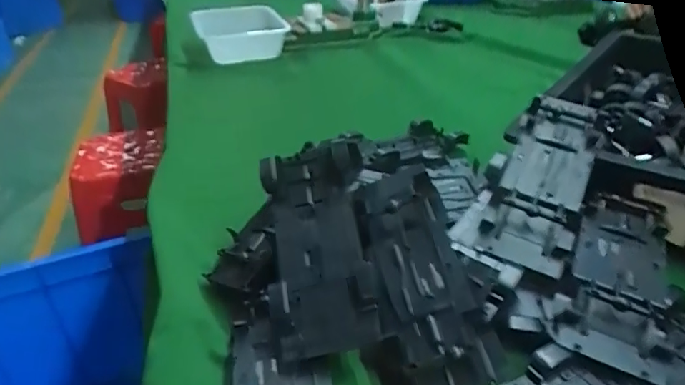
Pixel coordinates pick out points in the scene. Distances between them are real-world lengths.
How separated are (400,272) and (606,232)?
0.192m

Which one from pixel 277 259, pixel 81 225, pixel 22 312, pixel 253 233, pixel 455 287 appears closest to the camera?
pixel 455 287

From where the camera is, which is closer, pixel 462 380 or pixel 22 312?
pixel 462 380

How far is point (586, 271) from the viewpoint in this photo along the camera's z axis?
1.306 feet

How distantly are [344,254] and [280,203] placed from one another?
89 mm

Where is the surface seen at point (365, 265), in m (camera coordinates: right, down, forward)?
(0.017, 0.056, 0.380)

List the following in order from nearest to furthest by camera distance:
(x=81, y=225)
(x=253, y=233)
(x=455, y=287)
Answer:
1. (x=455, y=287)
2. (x=253, y=233)
3. (x=81, y=225)

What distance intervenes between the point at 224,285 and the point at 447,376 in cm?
20.5

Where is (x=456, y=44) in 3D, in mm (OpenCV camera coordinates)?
(227, -295, 988)

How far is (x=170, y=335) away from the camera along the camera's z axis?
38.4cm

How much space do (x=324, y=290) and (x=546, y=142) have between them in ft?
0.860

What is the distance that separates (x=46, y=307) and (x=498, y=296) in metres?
0.763

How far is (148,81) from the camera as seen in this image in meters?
2.110

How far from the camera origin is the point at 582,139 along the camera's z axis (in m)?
0.482

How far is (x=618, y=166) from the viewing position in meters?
0.462

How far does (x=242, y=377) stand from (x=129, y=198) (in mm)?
1078

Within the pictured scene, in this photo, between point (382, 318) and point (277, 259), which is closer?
point (382, 318)

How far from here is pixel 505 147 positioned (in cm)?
51.0

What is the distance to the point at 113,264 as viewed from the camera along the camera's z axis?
2.700 feet

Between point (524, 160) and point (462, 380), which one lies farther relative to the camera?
point (524, 160)

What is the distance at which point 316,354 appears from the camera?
13.77 inches

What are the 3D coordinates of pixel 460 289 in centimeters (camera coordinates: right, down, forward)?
(8.6, 7.0, 36.1)

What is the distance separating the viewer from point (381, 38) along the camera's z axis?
1.150m
